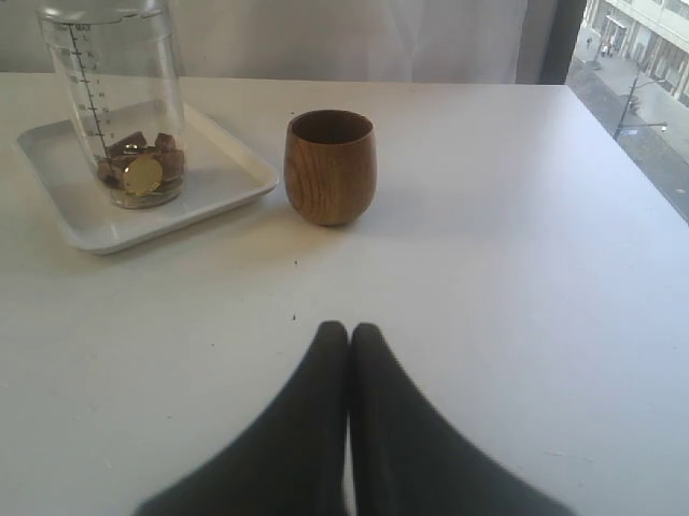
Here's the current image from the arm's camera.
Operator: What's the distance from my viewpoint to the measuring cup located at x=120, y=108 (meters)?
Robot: 0.435
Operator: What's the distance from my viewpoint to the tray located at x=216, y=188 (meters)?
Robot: 0.518
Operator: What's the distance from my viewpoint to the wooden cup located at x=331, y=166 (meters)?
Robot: 0.424
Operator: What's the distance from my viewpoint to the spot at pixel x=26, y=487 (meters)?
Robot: 0.269
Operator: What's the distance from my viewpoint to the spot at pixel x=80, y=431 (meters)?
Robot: 0.297
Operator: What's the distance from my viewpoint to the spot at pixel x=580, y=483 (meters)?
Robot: 0.276
